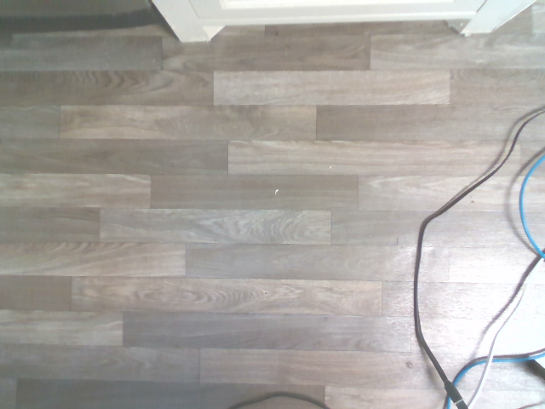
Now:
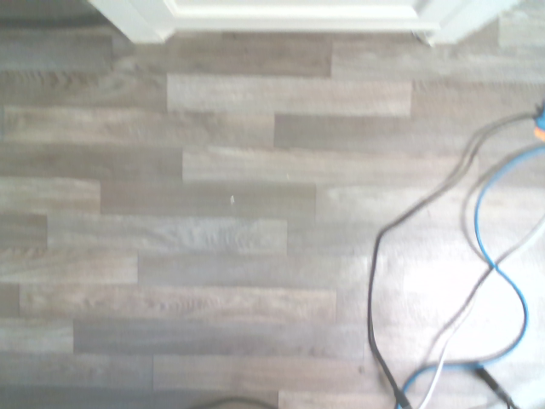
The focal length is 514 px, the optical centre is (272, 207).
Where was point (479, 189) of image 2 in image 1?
[522, 176]
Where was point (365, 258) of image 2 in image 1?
[410, 248]
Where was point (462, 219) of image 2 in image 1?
[507, 207]
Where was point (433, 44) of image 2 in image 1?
[468, 34]
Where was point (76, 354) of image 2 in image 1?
[125, 347]
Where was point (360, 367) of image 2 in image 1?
[408, 361]
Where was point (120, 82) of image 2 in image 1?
[169, 81]
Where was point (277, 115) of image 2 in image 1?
[318, 107]
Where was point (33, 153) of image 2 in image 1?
[87, 150]
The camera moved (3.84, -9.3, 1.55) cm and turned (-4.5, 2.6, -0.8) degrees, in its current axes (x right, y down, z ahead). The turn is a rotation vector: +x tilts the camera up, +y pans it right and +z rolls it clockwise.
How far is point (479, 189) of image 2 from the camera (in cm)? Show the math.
Match in image 1: (522, 176)
Lens distortion: small
Without the rotation = (522, 176) rotated by (4.5, -2.6, 0.8) degrees = (496, 140)
Parallax in y = 140 - 189 = -49 px
Pixels from centre = 140 - 207 = -67 px
Depth = (focal length · move down - pixels from centre · move ahead) / parallax = (514 · (-9.3) - (-67) · 1.55) / (-49) = (-4780.2 - (-103.85)) / (-49) = -4676.35 / (-49) = 95.4 cm
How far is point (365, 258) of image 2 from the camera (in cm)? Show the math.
Match in image 1: (410, 248)
Lens distortion: small
Without the rotation = (410, 248) rotated by (4.5, -2.6, 0.8) degrees = (385, 209)
Parallax in y = 209 - 258 = -49 px
Pixels from centre = 209 - 207 = 2 px
Depth = (focal length · move down - pixels from centre · move ahead) / parallax = (514 · (-9.3) - 2 · 1.55) / (-49) = (-4780.2 - 3.1) / (-49) = -4783.3 / (-49) = 97.6 cm
